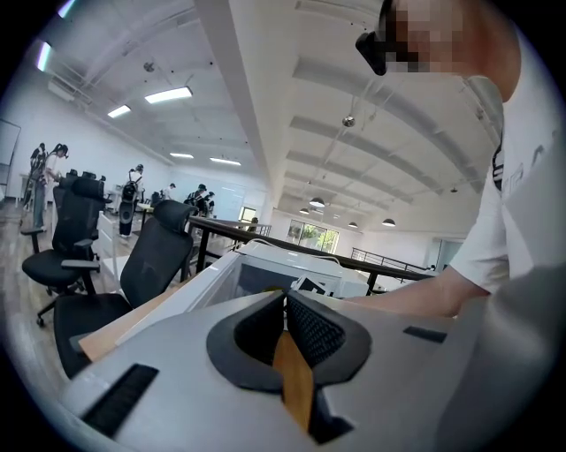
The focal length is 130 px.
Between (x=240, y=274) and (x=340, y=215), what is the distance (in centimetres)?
647.0

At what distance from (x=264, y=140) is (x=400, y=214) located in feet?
21.181

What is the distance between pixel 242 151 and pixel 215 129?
1.281 metres

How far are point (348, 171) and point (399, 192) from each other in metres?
2.386

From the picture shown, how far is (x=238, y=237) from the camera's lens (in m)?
0.890

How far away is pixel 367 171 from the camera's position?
4.044 meters

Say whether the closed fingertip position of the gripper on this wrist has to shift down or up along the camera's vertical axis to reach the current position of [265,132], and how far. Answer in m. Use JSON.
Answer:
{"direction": "up", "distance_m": 1.381}

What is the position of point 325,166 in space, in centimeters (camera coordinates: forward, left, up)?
(440.9, -147.9, 208.9)

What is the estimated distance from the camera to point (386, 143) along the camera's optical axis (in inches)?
101.60

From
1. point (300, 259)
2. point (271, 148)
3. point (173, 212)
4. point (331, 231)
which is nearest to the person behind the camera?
point (300, 259)

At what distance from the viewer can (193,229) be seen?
0.937 meters

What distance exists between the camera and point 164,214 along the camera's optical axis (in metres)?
0.593

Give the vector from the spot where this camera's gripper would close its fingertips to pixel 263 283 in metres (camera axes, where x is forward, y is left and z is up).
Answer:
(0.470, 0.101, -0.218)

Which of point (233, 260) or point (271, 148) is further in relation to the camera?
point (271, 148)

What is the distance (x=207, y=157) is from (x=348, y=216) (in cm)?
694.2

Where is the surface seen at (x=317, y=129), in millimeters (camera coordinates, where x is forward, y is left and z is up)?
(2889, -825, 2414)

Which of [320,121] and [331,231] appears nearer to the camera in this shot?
[320,121]

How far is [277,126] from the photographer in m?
2.117

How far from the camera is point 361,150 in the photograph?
10.411 feet

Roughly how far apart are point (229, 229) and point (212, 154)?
213.46 inches

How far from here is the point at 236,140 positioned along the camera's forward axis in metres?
4.083

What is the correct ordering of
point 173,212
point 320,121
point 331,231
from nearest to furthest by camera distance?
1. point 173,212
2. point 320,121
3. point 331,231

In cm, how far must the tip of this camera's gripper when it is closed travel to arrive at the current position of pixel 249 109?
159.8

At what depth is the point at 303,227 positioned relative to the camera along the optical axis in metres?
6.070

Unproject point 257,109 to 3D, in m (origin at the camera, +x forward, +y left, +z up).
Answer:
(1.142, 0.280, 1.237)

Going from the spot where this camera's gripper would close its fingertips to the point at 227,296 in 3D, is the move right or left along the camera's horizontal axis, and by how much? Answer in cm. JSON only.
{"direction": "left", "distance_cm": 16.7}

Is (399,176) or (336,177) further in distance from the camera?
(336,177)
